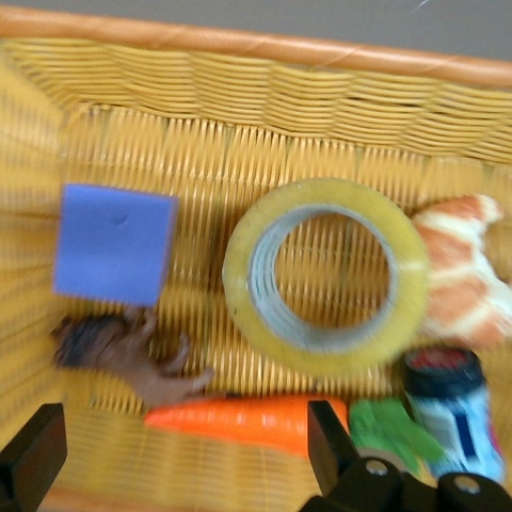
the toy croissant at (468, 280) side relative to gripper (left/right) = right
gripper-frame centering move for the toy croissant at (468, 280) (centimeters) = right: 16.6; up: 3.6
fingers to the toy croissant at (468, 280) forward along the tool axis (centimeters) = 8.9
